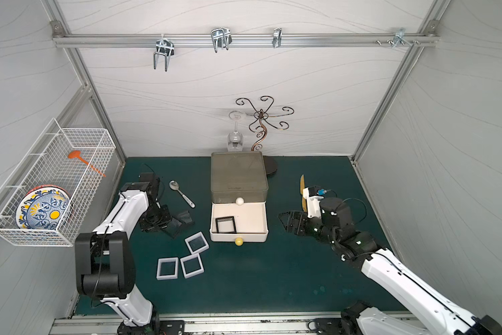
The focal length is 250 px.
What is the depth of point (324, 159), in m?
1.246
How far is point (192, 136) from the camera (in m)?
1.180
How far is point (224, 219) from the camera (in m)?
0.902
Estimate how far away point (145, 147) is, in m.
1.208
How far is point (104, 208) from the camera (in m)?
1.103
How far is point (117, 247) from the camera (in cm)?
46.4
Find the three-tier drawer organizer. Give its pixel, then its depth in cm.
(239, 189), 85.3 cm
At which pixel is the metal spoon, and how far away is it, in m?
(173, 184), 1.109 m
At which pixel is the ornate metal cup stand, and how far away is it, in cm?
(257, 126), 86.9 cm
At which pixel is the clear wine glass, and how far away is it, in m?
(235, 139), 0.971 m
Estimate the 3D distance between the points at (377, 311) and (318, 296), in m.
0.219
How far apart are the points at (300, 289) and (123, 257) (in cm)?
61.8
